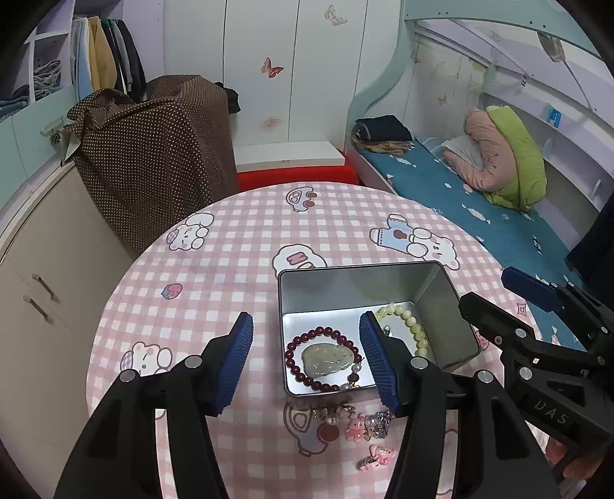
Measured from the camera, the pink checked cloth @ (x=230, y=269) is 26.3cm away.
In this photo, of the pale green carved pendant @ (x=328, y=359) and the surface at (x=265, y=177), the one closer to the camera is the pale green carved pendant @ (x=328, y=359).
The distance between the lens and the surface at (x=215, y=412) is 6.1cm.
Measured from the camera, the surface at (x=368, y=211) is 35.4cm away.
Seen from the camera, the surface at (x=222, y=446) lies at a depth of 13.5cm.
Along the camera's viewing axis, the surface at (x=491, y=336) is 9.4cm out.
